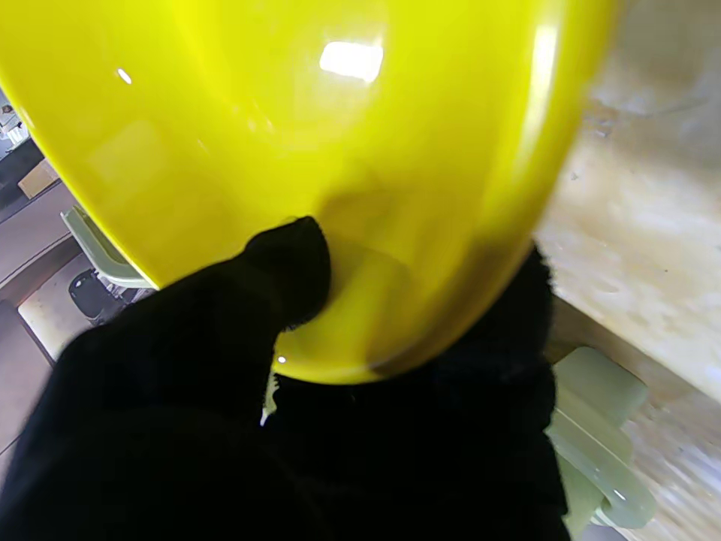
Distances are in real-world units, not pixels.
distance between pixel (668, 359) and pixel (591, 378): 4.0 cm
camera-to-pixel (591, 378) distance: 24.5 cm
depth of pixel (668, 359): 21.4 cm
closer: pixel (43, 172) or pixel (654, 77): pixel (654, 77)
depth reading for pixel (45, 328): 69.2 cm
